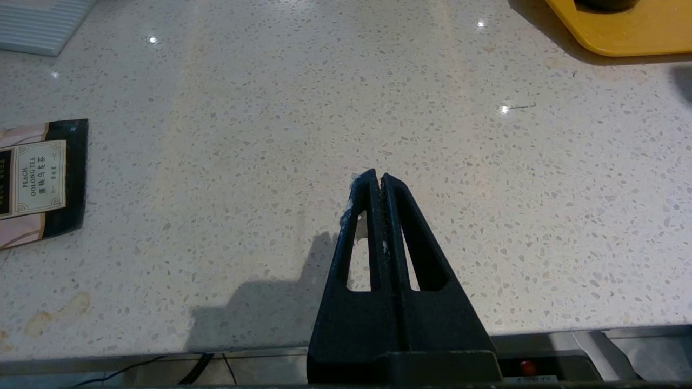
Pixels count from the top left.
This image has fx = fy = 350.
distance camera the point at 333,88
[cm] Round it. Digits only.
=> 26
Q: distance between the point at 10,326 and the point at 56,341 in cm? Round it. Digits only.
=> 3
If I'm looking through this camera, how far away is the point at 83,313 in cm? Round it. Digits only.
=> 20
What's the camera depth reading for the point at 10,326 in cm? Round it. Digits only.
=> 20
